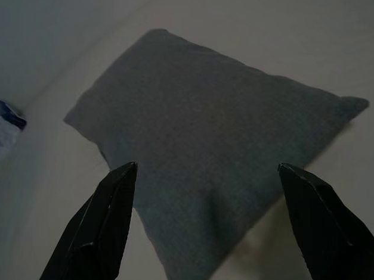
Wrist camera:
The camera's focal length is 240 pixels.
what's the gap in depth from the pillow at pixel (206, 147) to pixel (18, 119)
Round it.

0.60 meters

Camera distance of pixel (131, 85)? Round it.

0.39 meters

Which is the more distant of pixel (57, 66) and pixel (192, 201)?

Pixel (57, 66)

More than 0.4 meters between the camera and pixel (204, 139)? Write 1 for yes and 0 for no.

0

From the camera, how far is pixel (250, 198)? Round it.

0.24 meters

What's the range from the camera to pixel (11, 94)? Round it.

0.89 meters

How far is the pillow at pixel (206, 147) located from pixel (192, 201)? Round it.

0.06 meters

